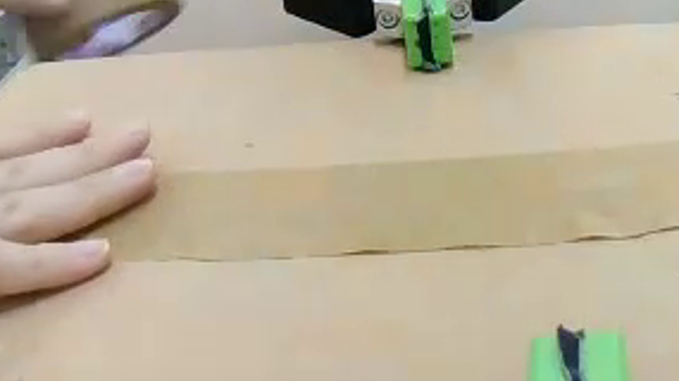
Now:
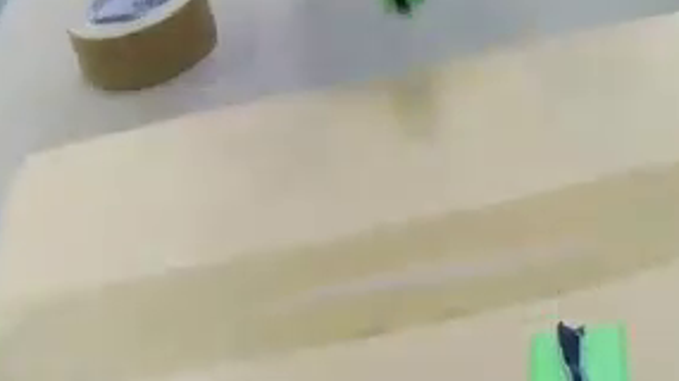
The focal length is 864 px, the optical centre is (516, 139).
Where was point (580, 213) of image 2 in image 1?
[631, 159]
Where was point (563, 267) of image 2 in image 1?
[603, 206]
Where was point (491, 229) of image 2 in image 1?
[521, 164]
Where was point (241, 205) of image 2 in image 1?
[236, 118]
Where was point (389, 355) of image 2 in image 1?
[364, 266]
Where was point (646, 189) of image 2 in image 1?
out of view
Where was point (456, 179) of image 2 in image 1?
[488, 119]
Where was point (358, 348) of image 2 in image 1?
[327, 255]
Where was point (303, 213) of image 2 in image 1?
[303, 129]
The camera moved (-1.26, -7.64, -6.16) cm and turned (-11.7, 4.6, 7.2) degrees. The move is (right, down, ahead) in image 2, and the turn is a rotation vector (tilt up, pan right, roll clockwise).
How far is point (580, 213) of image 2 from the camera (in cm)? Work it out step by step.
Same point in image 1: (631, 159)
Lens distortion: small
Without the rotation = (631, 159) rotated by (11.7, -4.6, -7.2) degrees = (553, -29)
Parallax in y = -29 - 213 = -242 px
Pixels from centre = -29 - 139 = -168 px
Depth = (focal length * move down - pixels from centre * move ahead) / parallax = (864 * (-7.64) - (-168) * (-6.16)) / (-242) = (-6600.96 - 1034.88) / (-242) = -7635.84 / (-242) = 31.6 cm
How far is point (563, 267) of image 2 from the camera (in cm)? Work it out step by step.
Same point in image 1: (603, 206)
Lens distortion: small
Without the rotation = (603, 206) rotated by (11.7, -4.6, -7.2) degrees = (530, 22)
Parallax in y = 22 - 267 = -245 px
Pixels from centre = 22 - 139 = -117 px
Depth = (focal length * move down - pixels from centre * move ahead) / parallax = (864 * (-7.64) - (-117) * (-6.16)) / (-245) = (-6600.96 - 720.72) / (-245) = -7321.68 / (-245) = 29.9 cm
